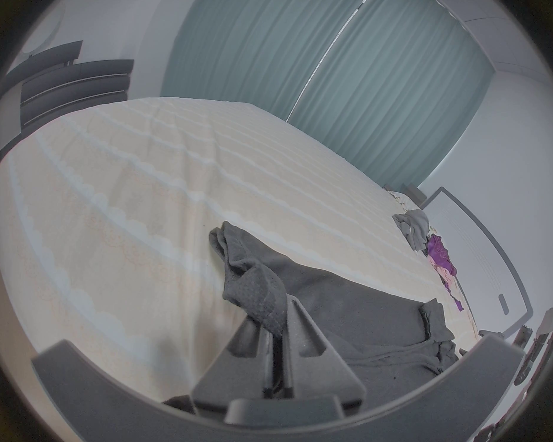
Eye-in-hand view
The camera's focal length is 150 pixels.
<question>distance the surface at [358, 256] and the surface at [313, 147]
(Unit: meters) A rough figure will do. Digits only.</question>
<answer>0.70</answer>
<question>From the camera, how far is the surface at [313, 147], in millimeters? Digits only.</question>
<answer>773</answer>
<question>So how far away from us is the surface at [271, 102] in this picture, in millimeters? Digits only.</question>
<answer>1237</answer>
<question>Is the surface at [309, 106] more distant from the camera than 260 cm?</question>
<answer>no</answer>
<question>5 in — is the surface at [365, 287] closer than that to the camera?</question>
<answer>no</answer>
